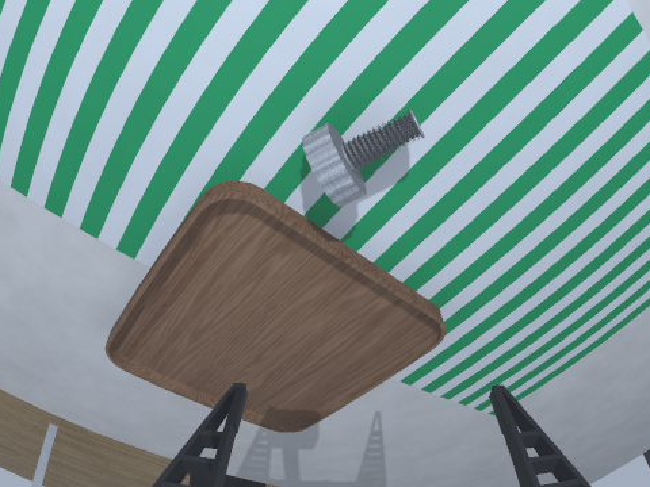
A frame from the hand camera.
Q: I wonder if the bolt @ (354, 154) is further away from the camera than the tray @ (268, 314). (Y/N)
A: N
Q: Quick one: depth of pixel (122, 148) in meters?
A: 0.254 m, roughly.
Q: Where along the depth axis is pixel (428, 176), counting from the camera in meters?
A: It's about 0.278 m away.
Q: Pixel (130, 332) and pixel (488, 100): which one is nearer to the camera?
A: Should be pixel (488, 100).
